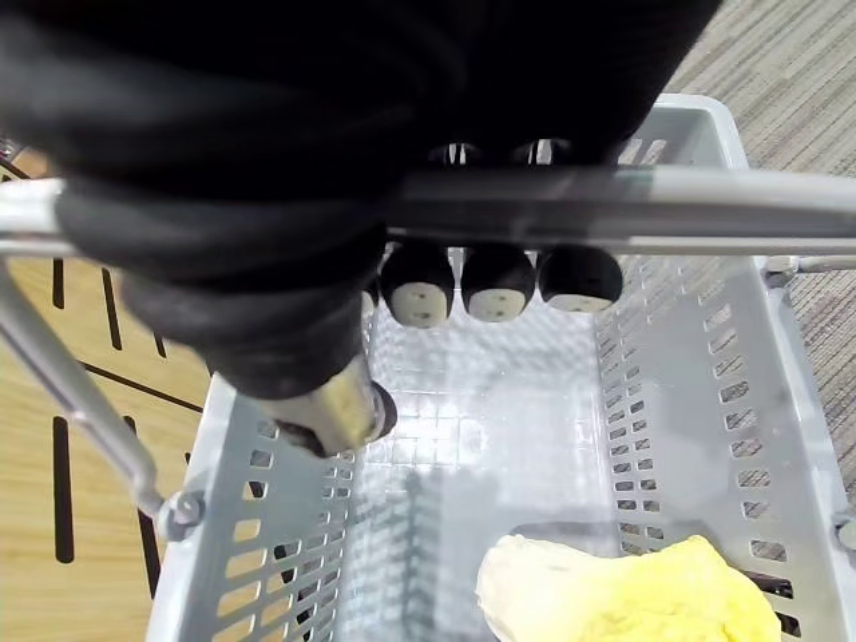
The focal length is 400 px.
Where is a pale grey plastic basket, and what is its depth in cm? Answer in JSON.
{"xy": [656, 421], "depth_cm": 27.7}
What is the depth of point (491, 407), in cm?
36.7
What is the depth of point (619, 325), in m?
0.332
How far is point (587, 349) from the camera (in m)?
0.380
